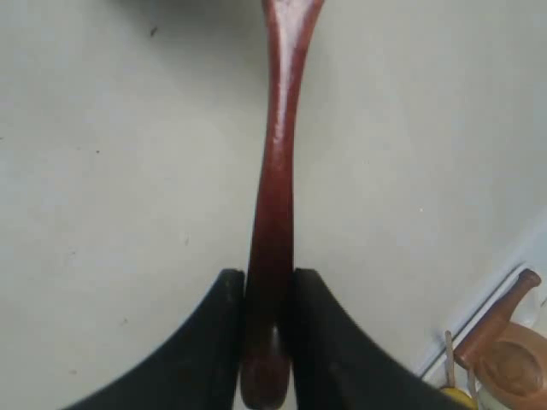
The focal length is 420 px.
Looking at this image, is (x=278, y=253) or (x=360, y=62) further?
(x=360, y=62)

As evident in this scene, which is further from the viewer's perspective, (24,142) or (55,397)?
(55,397)

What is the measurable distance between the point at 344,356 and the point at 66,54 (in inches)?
6.34

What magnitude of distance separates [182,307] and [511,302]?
43.5cm

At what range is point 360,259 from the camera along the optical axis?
1.150 ft

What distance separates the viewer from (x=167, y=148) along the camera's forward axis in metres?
0.214

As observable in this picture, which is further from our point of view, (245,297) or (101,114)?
(101,114)

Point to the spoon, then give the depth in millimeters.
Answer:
[279, 155], 106 millimeters

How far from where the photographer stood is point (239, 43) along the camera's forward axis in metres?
0.213

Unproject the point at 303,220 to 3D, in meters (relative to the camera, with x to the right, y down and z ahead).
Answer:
(0.022, 0.024, 0.293)

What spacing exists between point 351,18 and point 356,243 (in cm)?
17.1

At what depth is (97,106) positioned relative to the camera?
0.187m

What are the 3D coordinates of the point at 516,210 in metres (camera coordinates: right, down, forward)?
(0.280, 0.027, 0.488)

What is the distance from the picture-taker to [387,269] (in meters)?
0.382

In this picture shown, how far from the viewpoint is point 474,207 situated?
42.9cm

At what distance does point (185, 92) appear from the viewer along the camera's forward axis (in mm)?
207

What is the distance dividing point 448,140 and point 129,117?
0.264 meters

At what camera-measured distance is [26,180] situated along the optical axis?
0.183 m
